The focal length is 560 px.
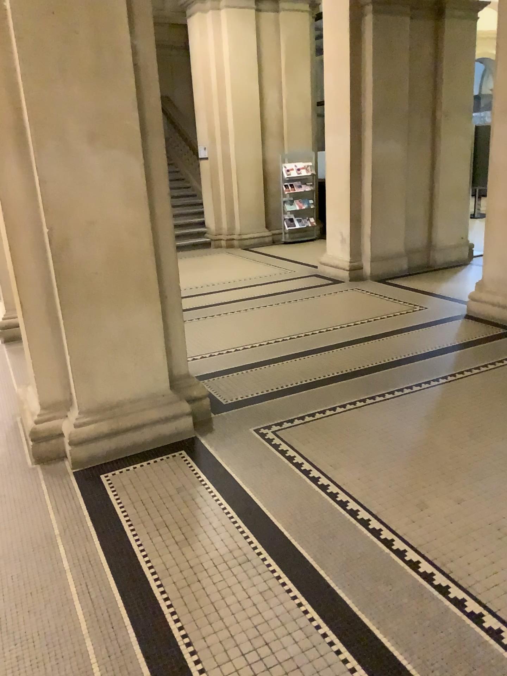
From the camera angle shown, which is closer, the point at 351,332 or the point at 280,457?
the point at 280,457

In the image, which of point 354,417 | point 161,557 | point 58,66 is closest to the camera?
point 161,557

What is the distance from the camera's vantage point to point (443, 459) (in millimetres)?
2926

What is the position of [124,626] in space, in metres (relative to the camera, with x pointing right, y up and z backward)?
(-0.46, -1.06, -2.00)

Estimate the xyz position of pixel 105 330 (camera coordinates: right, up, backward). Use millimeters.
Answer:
(-809, 3, -3090)

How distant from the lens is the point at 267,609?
2.03 metres

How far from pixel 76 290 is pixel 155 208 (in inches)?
24.0

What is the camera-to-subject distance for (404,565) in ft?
7.23

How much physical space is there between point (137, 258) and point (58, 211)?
474 mm

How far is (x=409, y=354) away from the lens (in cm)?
445

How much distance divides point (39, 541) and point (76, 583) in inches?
14.8

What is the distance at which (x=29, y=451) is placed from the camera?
3244 mm

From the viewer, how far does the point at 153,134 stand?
9.83 ft

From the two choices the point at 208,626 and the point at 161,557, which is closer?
the point at 208,626

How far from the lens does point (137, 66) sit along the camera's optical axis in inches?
116

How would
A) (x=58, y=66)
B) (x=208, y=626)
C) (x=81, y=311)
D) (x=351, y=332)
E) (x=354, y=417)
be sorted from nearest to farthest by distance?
(x=208, y=626) → (x=58, y=66) → (x=81, y=311) → (x=354, y=417) → (x=351, y=332)

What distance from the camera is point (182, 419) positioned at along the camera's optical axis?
331cm

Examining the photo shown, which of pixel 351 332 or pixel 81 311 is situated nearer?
pixel 81 311

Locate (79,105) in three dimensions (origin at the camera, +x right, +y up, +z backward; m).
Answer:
(-0.85, 1.10, -2.75)

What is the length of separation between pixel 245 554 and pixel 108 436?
119 centimetres

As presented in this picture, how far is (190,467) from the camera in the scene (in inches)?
119

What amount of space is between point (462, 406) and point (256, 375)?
1473 millimetres

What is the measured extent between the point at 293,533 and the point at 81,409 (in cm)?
144
